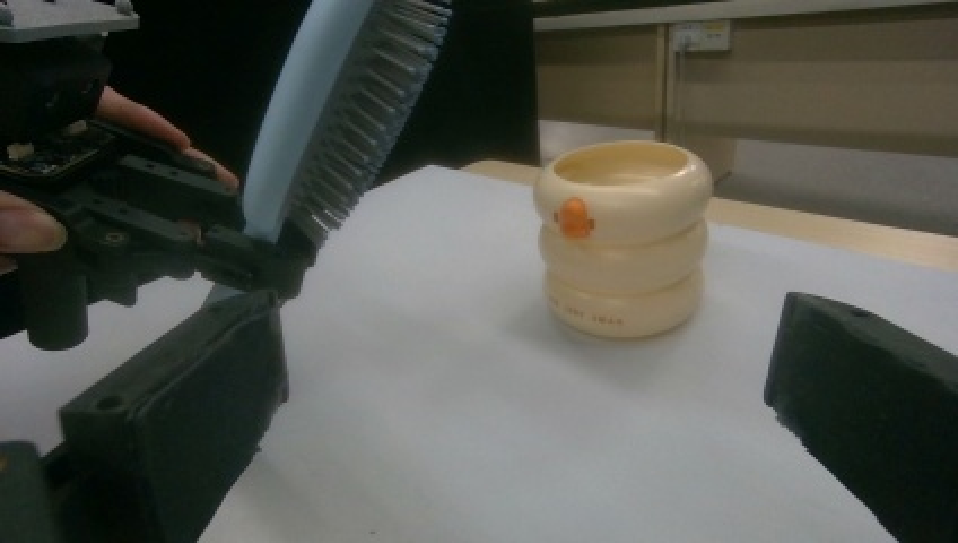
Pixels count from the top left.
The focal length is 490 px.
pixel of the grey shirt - not in view
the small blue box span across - no small blue box in view
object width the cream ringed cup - 10 centimeters
